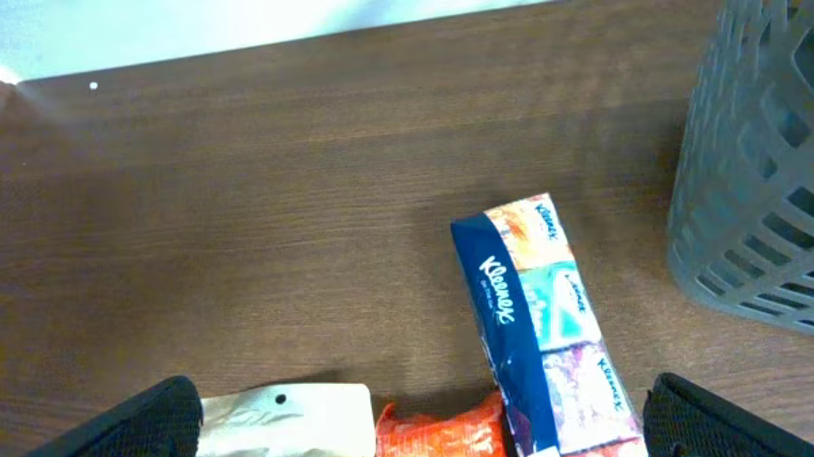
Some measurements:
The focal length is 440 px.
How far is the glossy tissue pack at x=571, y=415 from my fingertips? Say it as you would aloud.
eighteen centimetres
